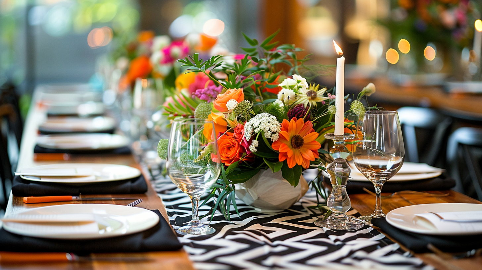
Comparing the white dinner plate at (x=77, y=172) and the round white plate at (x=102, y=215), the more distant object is the white dinner plate.
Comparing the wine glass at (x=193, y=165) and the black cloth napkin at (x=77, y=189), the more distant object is the black cloth napkin.
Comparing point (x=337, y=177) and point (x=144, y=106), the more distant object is point (x=144, y=106).
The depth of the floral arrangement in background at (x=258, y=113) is 1.33 m.
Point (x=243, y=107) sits 1.28 m from the camera.
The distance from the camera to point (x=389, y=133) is 1.24 m.
